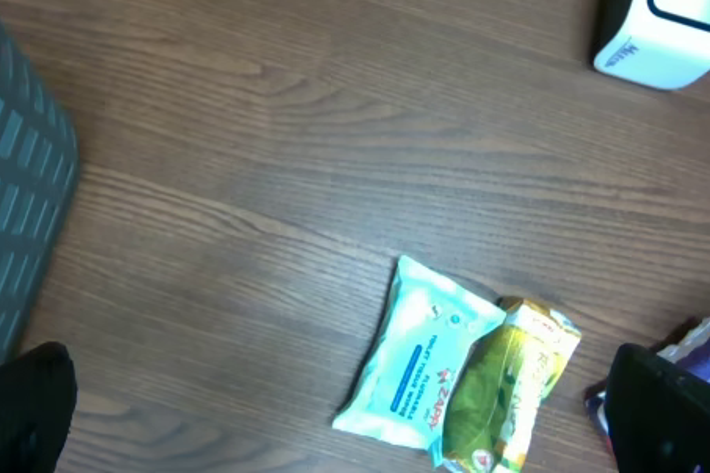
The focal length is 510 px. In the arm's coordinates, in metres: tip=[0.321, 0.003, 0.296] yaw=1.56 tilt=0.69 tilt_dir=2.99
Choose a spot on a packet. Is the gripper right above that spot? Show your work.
Packet: pixel (436, 318)
Going straight down, the gripper lands at: (285, 326)
Error right in the image ≈ 0.109 m
Error up in the image ≈ 0.007 m
Image right, in the arm's axes = (cos(yaw), sin(yaw)) = (cos(1.56), sin(1.56)) = (0.011, 1.000)
Image up, in the arm's axes = (-sin(yaw), cos(yaw)) = (-1.000, 0.011)
Move = error right × image right + error up × image up = 0.109 × (0.011, 1.000) + 0.007 × (-1.000, 0.011) = (-0.006, 0.109) m
Target = tip + move = (0.321, 0.003) + (-0.006, 0.109) = (0.315, 0.112) m
Length of the move = √((-0.006)² + 0.109²) = 0.109 m
Lined up (within 0.02 m)? 0.109 ≥ 0.02, so no
